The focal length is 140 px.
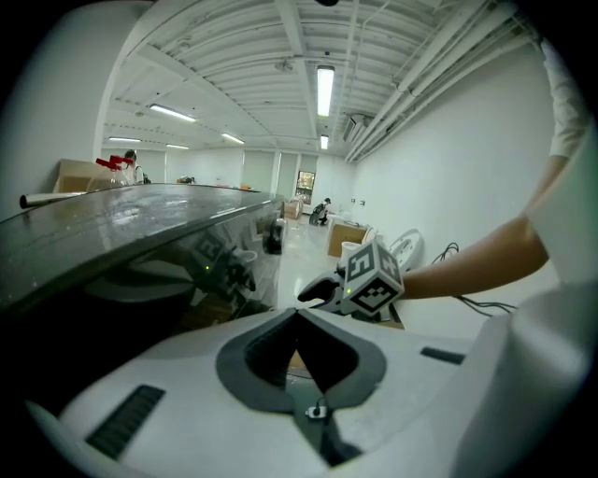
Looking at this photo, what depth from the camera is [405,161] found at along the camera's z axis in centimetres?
166.9

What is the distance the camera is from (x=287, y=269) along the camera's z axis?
6.730ft

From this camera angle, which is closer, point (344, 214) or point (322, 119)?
point (322, 119)

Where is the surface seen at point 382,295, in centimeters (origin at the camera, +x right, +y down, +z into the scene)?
(11.2, 7.4, 16.1)

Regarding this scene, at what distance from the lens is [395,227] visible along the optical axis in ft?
5.95

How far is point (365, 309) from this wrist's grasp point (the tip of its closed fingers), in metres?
0.12

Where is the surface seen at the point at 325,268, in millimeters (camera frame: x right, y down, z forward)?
(459, 476, 2239)

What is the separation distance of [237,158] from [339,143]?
3.56 m

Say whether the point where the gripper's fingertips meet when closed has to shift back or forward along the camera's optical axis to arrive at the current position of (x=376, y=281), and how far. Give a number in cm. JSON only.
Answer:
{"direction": "forward", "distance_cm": 4.4}

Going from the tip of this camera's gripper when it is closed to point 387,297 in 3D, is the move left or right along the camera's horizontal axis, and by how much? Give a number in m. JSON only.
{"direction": "right", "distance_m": 0.112}

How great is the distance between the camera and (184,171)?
4.58 meters

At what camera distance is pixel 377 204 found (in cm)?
260.9

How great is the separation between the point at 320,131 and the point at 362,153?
1506mm

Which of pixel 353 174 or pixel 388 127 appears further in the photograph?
pixel 353 174

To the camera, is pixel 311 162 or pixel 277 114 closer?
pixel 277 114

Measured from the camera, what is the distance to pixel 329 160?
449.3 cm

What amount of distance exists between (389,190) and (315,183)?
118.26 inches

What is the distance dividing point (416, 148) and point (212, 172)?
6011 millimetres

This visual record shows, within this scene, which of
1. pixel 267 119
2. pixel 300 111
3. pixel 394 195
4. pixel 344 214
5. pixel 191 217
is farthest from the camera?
pixel 344 214

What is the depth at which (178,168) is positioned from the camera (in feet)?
14.84

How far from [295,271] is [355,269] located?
1904 millimetres

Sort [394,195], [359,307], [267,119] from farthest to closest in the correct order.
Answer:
1. [267,119]
2. [394,195]
3. [359,307]

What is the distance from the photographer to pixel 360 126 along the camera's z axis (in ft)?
7.26

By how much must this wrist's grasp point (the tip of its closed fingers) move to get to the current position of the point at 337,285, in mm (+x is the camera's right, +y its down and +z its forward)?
(67, 32, 138)

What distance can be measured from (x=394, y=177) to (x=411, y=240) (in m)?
1.35

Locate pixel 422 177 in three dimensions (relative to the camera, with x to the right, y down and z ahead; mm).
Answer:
(1506, -742, 1276)

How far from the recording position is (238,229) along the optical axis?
11.6cm
